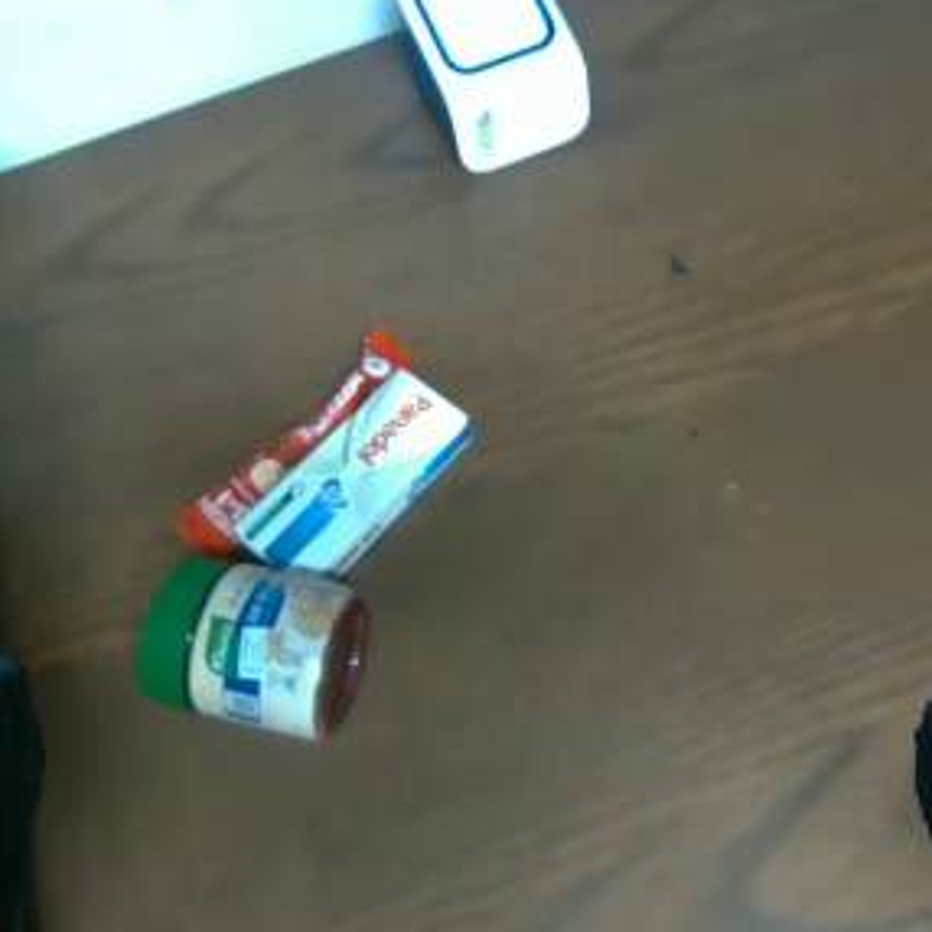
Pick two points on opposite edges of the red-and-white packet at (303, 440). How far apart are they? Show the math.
Physical size ≈ 15.3 cm
Opposite edges: (193, 545), (403, 346)
Apparent size = √((403 − 193)² + (545 − 346)²) = 289 px
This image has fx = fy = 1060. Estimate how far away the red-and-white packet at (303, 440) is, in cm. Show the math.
Depth = focal length × physical size / apparent size = 1060 × 15.3 / 289 = 56.1 cm
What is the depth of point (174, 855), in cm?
46.7
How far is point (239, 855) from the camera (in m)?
0.465
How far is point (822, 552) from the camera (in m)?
0.517
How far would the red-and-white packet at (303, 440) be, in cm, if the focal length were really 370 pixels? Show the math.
Depth = focal length × physical size / apparent size = 370 × 15.3 / 289 = 19.6 cm
